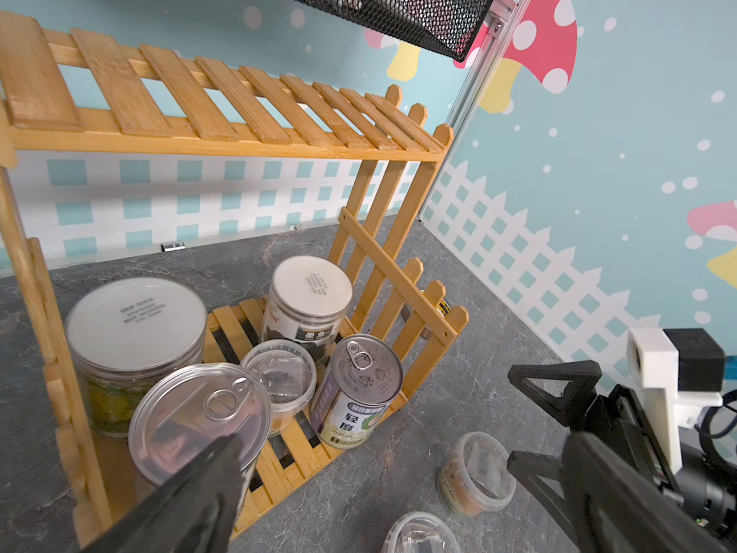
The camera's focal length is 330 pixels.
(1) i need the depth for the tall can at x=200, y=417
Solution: about 21.6 centimeters
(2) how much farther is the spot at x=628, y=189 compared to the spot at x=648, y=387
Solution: about 34.0 centimeters
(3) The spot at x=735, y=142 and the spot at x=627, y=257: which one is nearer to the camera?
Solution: the spot at x=735, y=142
